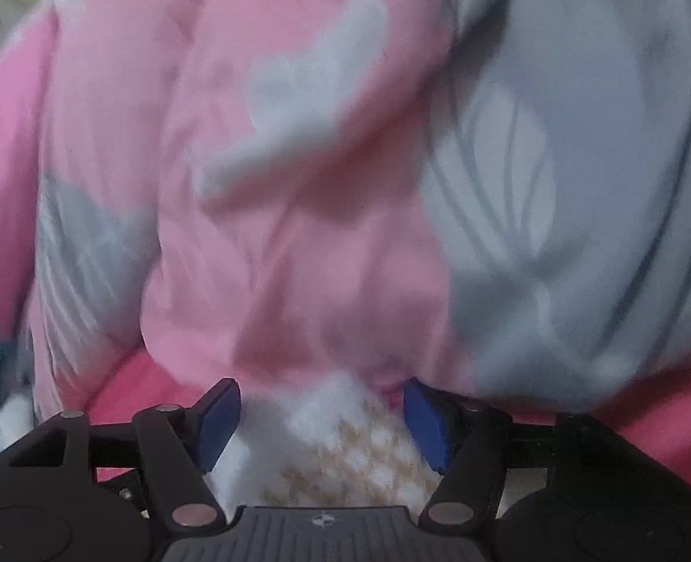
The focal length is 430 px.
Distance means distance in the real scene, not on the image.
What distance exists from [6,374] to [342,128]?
1.672ft

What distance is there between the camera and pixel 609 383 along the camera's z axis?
0.07 m

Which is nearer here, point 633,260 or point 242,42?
point 633,260

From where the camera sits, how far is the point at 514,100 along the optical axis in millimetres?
87

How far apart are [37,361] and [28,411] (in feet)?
0.41

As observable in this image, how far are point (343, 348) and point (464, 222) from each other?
0.06 metres

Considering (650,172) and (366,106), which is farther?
(366,106)

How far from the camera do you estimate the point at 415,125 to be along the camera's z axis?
0.10m

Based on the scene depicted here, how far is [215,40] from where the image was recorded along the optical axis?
195 mm

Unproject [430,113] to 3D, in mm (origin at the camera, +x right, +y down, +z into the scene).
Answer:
(20, -39, 98)

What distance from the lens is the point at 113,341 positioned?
29.9 centimetres

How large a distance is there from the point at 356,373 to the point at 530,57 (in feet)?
0.34

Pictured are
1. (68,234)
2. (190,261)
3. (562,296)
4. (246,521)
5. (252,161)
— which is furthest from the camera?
(68,234)

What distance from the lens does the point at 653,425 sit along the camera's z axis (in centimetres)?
9.7

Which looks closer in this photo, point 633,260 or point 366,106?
point 633,260

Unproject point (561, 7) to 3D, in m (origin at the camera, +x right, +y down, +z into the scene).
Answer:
(0.048, -0.060, 0.074)

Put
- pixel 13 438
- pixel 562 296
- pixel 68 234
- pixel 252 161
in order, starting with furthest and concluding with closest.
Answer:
pixel 13 438 → pixel 68 234 → pixel 252 161 → pixel 562 296

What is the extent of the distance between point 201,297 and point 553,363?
19.0cm

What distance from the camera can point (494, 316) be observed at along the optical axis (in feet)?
0.30

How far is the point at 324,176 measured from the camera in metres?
0.12

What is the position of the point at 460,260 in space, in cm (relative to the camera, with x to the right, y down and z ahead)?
(2.6, -0.5, 9.8)

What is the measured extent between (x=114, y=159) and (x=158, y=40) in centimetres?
8.0

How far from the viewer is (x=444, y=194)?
100 millimetres
